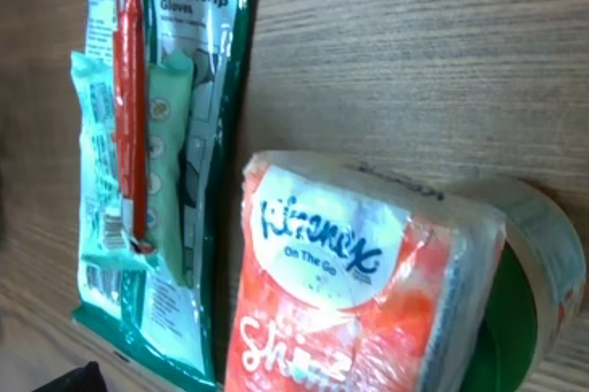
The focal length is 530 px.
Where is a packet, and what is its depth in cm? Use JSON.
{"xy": [371, 250], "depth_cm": 10.0}
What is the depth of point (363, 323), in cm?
10.3
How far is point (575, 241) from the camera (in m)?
0.175
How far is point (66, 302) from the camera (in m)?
0.430
